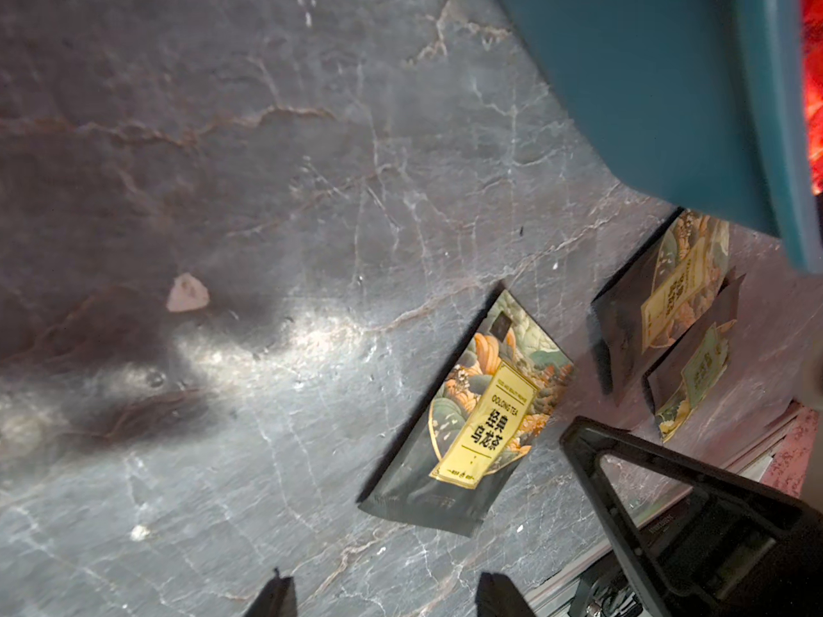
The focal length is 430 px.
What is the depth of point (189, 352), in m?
0.102
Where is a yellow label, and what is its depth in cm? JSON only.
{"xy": [492, 423], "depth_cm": 17.5}
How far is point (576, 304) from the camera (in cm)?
17.8
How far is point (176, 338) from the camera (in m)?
0.099
